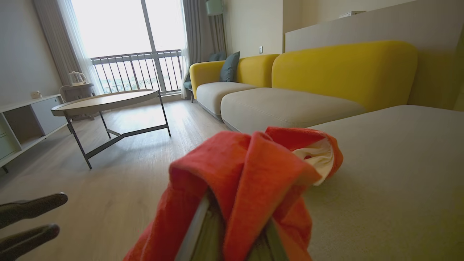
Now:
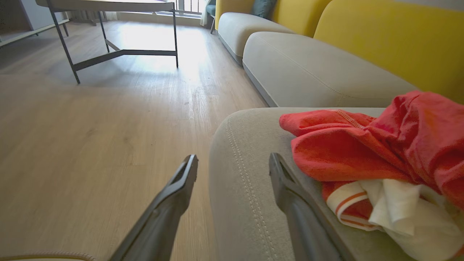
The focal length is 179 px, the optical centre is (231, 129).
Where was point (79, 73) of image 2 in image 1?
[90, 160]
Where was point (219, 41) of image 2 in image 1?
[199, 107]
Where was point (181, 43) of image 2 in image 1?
[170, 116]
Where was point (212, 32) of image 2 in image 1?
[193, 101]
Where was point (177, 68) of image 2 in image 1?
[170, 136]
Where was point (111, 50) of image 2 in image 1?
[112, 136]
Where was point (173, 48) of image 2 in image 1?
[164, 122]
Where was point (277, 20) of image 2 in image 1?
[241, 81]
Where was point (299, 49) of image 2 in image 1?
[258, 100]
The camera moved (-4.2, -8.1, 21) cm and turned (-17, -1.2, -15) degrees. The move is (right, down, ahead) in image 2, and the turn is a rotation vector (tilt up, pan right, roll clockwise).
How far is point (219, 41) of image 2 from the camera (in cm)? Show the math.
In image 1: (199, 107)
Lens distortion: small
With the camera's turn undone = (199, 107) rotated by (17, 1.2, 15) degrees = (215, 42)
Shift in x = 215 − 219 = -4 px, too small to triangulate
Depth by eye ≈ 223.2 cm
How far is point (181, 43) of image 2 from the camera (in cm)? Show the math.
In image 1: (170, 116)
Lens distortion: small
With the camera's turn undone = (170, 116) rotated by (17, 1.2, 15) degrees = (182, 44)
Shift in x = 182 − 181 = 1 px, too small to triangulate
Depth by eye ≈ 199.5 cm
